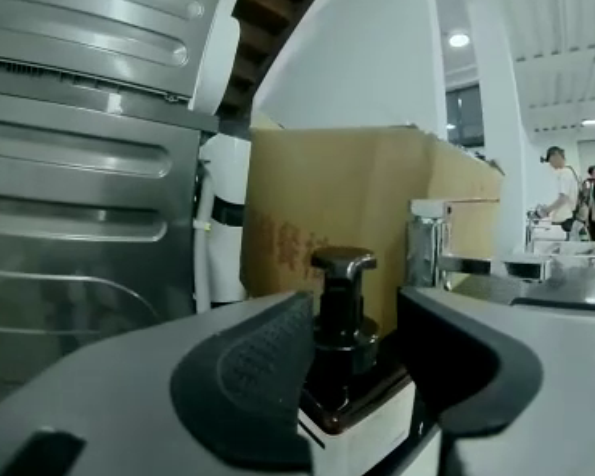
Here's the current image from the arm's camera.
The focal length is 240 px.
the spot at pixel (179, 213) distance to camera (inches)	15
the spot at pixel (402, 182) camera distance (inches)	12
the spot at pixel (139, 198) / the spot at pixel (422, 5) distance (inches)	50
the spot at pixel (359, 71) or the spot at pixel (139, 198) farther away	spot at pixel (359, 71)
sensor-to-spot at pixel (298, 176) distance (inches)	18
the spot at pixel (422, 5) vs the spot at pixel (196, 32) farther	spot at pixel (422, 5)
point-to-point distance the spot at pixel (402, 182)–the spot at pixel (179, 213) (inches)	13
